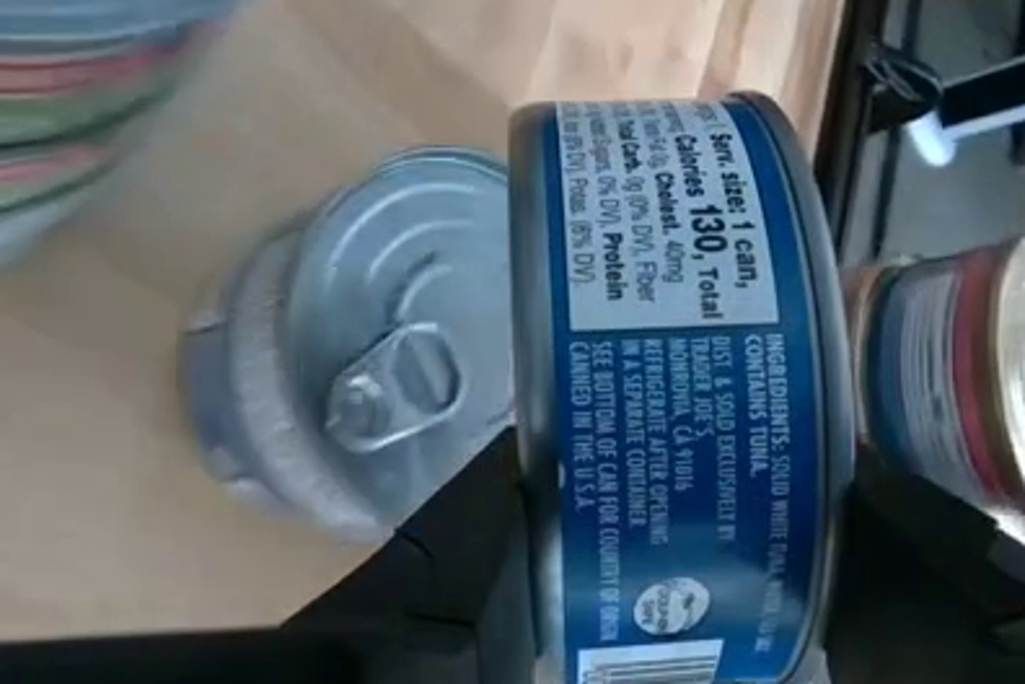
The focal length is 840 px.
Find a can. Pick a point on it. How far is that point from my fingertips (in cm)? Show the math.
Where the fingertips would meet: at (687, 464), depth ~ 10.9 cm
Can: at (684, 405), depth ~ 8.5 cm
Ahead = object depth - fingertip depth = 8.5 - 10.9 = -2.4 cm
Right of the fingertips ~ -0.3 cm
Down from the fingertips ~ -1.0 cm
Straight-line distance = sqrt(ahead**2 + right**2 + down**2) = sqrt((-2.4)**2 + (-0.3)**2 + (-1.0)**2) = 2.6 cm
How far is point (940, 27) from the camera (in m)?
2.784
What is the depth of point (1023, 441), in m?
0.223
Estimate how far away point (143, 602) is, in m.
0.190
